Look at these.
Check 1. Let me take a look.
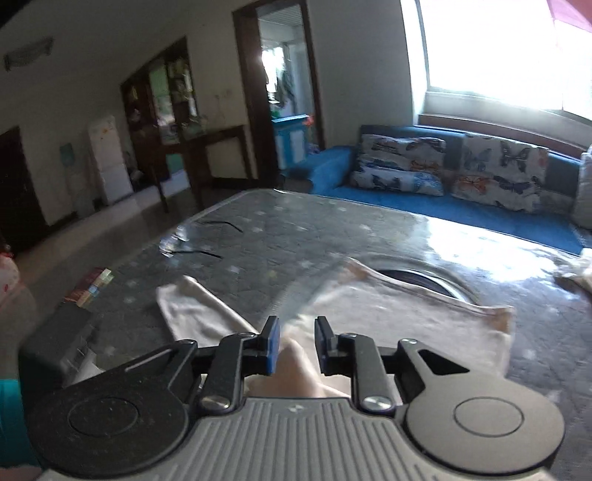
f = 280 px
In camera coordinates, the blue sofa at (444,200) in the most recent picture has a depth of 1.4 metres.
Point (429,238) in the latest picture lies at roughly 0.5 metres from the camera.
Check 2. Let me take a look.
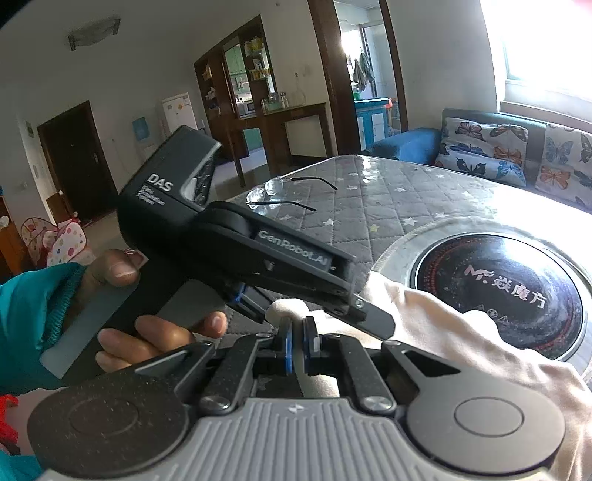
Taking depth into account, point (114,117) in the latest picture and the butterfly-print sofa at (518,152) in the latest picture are 5.2 metres apart.
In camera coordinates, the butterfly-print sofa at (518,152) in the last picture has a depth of 1.2 metres.
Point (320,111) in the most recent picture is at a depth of 2.5 metres.
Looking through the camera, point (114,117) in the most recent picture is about 3.4 metres away.
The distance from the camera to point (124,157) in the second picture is 3.8 metres.
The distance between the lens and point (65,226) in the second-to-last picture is 3.5 metres.
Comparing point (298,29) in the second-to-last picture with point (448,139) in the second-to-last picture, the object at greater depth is point (298,29) in the second-to-last picture.
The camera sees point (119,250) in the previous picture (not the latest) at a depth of 2.4 metres.
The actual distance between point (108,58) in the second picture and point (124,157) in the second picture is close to 1.9 metres.
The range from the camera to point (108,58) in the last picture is 2.8 metres.
